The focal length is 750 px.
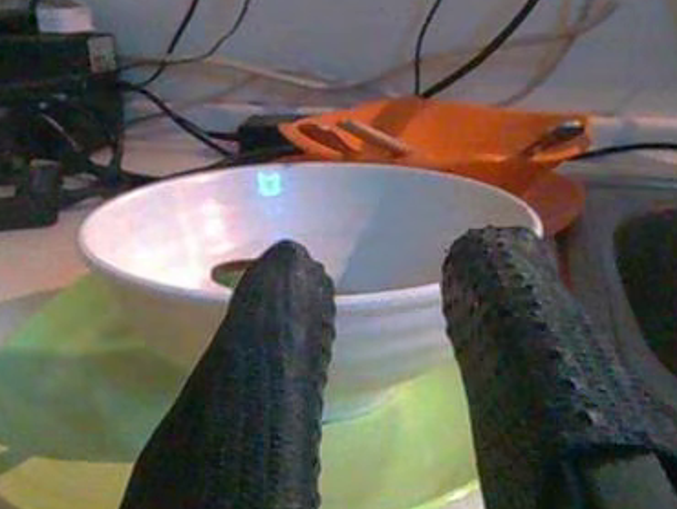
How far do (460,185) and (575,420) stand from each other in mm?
249

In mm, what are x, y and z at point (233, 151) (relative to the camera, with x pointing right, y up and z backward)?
(-97, 95, -667)

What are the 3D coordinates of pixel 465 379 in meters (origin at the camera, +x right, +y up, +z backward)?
(0.016, -0.016, -0.093)

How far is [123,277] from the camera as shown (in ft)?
0.692

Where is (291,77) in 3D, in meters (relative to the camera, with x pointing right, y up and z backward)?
(-0.044, 0.165, -0.677)

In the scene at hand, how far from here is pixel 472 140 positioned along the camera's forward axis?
0.539 meters

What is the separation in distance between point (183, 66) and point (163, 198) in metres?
0.452

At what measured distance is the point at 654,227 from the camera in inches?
20.80

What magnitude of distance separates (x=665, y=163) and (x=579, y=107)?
8.6 centimetres

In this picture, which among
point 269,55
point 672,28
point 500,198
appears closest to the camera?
point 500,198

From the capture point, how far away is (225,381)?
2.81 inches

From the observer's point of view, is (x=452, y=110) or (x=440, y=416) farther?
(x=452, y=110)

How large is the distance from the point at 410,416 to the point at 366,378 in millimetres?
36

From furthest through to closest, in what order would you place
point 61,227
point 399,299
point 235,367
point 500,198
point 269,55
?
point 269,55 > point 61,227 > point 500,198 > point 399,299 > point 235,367

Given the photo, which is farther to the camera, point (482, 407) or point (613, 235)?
point (613, 235)

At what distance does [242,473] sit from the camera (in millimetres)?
62

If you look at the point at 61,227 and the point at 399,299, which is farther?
the point at 61,227

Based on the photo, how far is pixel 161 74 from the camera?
0.726 m

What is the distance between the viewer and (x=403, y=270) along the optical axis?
30.8cm

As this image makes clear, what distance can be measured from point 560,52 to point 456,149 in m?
0.158

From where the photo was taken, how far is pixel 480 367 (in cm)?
8.4

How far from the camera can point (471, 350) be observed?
8.9 cm

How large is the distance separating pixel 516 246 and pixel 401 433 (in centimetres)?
16.5
